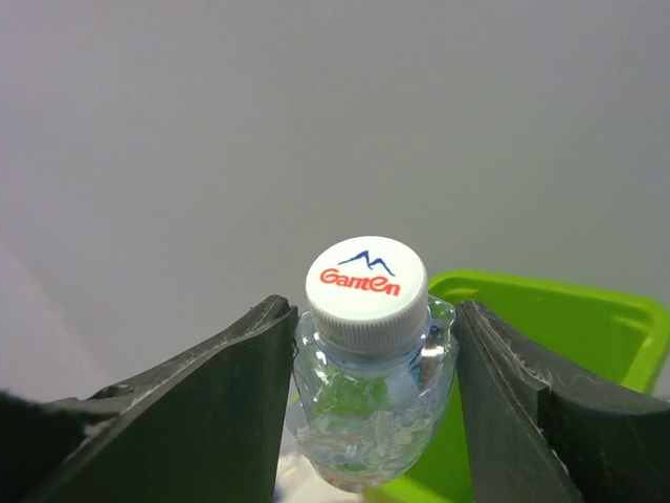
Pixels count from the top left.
the spot where the white cap at column 365, row 278 is: what camera-relative move (left/right, up/down, forward/back) gets the bin at column 603, row 327 there?

0.241m left / 0.075m up / 0.370m back.

Can you confirm whether the white cap at column 365, row 278 is narrower than 0.017m? Yes or no?

No.

